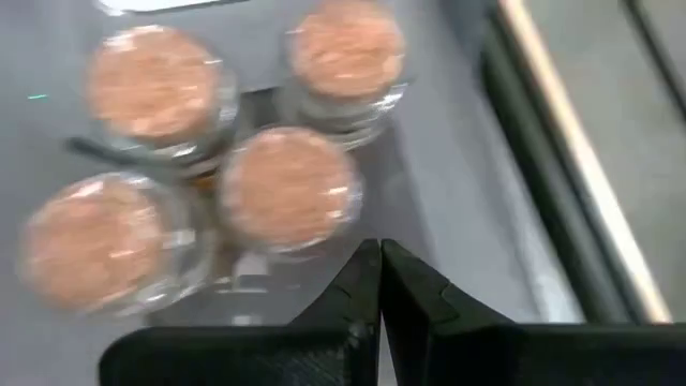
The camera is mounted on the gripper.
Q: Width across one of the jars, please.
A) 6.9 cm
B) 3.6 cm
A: B
